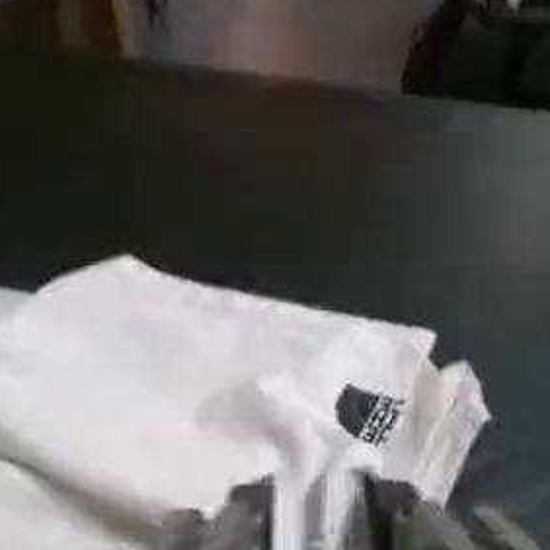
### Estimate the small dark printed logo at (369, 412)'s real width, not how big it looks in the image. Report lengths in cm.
Approximately 2.4 cm.

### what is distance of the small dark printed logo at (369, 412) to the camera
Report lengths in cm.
Approximately 26.0 cm.

